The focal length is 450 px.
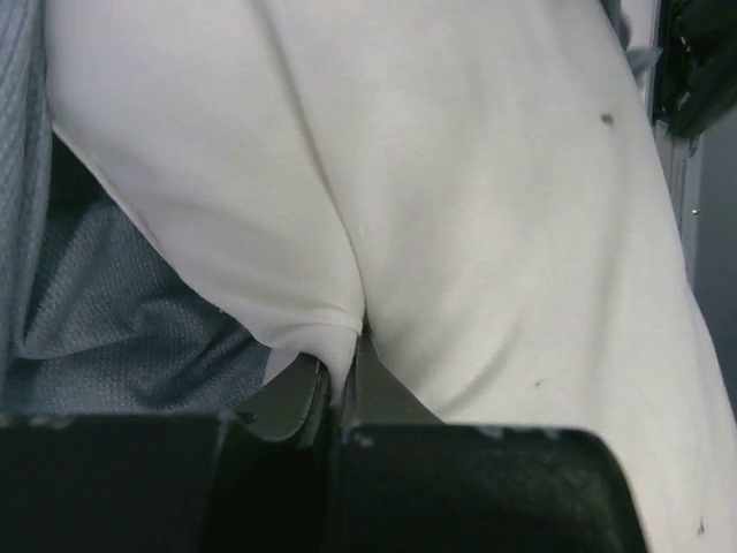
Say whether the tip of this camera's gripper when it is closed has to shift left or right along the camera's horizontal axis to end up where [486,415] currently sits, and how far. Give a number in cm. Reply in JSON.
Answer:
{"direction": "right", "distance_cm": 5.1}

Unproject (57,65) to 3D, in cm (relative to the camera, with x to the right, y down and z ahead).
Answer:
(-9.0, -6.3, 13.0)

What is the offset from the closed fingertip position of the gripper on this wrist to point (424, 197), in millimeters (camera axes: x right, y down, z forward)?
(26, -48, 16)

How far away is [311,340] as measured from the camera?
4.76 inches

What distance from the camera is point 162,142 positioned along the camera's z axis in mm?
132

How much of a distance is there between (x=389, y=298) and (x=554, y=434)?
0.397 ft

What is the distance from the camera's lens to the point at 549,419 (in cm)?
19.4

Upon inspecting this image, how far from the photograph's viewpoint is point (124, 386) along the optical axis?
15.3 cm

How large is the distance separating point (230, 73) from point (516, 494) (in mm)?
143

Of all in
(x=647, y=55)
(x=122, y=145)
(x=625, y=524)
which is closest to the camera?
(x=625, y=524)

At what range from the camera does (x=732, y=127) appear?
49.1cm

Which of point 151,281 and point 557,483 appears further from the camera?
point 151,281

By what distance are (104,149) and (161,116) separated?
0.021m

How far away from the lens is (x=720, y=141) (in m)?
0.480

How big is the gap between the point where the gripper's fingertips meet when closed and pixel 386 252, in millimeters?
30

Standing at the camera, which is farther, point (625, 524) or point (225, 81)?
point (225, 81)

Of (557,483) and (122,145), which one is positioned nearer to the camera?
(557,483)

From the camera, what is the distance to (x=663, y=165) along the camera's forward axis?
438 millimetres

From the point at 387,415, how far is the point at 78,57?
5.30 inches

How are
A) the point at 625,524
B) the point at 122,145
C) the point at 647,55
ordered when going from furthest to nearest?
the point at 647,55 > the point at 122,145 > the point at 625,524

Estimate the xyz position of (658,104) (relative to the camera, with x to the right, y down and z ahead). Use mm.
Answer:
(288, -175, 441)

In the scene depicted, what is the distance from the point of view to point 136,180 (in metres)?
0.135

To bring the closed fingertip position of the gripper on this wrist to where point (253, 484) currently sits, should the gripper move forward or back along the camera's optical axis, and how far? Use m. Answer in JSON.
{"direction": "back", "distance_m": 0.106}

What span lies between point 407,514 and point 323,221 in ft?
0.376

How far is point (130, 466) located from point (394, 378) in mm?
71

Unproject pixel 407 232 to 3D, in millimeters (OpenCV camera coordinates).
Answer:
(14, -17, 160)

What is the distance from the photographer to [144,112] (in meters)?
0.131
